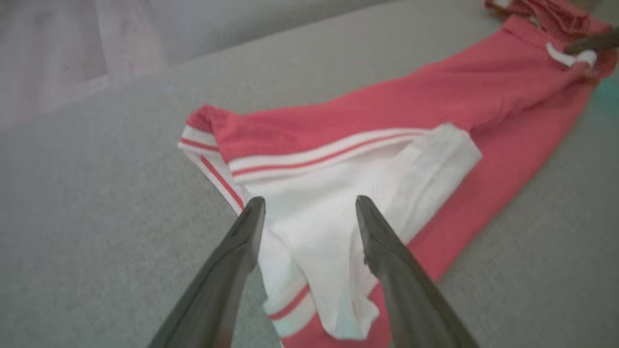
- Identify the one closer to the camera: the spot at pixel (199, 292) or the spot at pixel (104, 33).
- The spot at pixel (199, 292).
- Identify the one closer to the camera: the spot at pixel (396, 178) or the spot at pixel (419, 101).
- The spot at pixel (396, 178).
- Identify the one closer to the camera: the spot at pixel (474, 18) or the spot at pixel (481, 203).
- The spot at pixel (481, 203).
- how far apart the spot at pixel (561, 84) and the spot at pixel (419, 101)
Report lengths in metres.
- 0.160 m.
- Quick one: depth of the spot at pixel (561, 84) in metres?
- 0.215 m.
